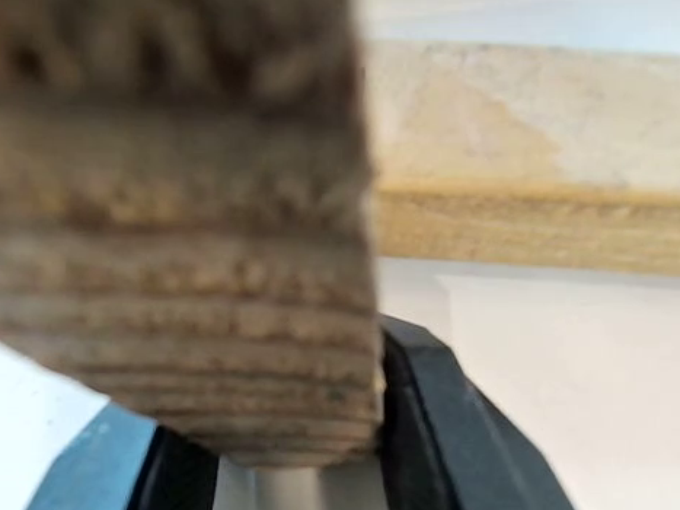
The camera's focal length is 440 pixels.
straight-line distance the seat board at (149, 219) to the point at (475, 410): 49 mm.
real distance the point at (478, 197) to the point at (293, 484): 67 mm.
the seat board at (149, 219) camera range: 36 mm.
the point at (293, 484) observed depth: 81 mm.
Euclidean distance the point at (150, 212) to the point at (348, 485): 69 mm.
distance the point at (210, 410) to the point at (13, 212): 35 mm.
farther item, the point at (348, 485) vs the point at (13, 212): The point at (348, 485).
